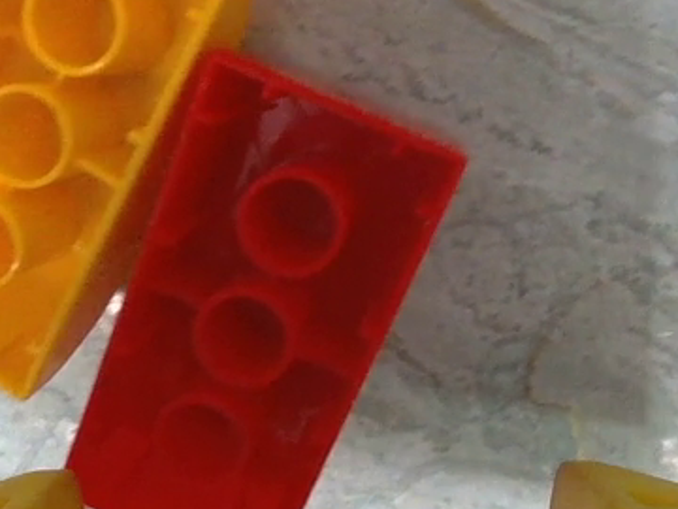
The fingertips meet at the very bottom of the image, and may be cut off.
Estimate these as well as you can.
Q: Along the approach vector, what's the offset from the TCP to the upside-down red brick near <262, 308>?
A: 14 mm in the pointing direction.
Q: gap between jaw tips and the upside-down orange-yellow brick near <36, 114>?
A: approx 61 mm
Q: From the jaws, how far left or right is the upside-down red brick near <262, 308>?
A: Should be 7 mm to the left.
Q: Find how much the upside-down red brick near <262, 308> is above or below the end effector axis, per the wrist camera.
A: Nudge it 21 mm up.
